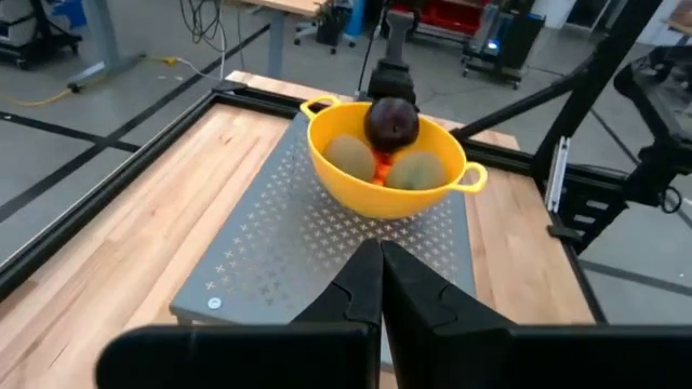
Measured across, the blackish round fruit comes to 2.2 inches.
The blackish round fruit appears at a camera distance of 13.7 inches.
